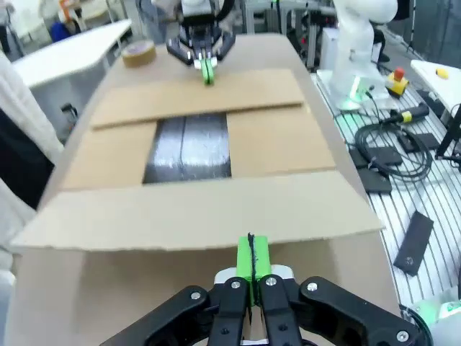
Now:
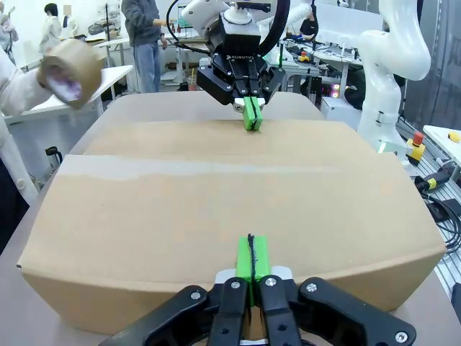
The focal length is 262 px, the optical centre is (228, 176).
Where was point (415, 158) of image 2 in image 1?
[395, 91]
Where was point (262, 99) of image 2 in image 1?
[215, 61]
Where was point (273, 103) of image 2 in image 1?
[251, 48]
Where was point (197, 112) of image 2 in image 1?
hidden
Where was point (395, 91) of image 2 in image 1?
[367, 32]
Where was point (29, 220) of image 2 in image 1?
[62, 170]
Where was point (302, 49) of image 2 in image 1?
out of view
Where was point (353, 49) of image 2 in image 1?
out of view
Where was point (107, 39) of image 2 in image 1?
out of view
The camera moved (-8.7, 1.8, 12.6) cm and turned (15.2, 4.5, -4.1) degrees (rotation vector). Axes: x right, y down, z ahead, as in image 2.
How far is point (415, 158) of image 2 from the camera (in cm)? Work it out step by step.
In image 1: (395, 91)
Lens distortion: too large to triangulate
Depth ≈ 72.7 cm
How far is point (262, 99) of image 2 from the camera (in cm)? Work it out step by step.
In image 1: (215, 61)
Lens distortion: too large to triangulate
Depth ≈ 32.0 cm
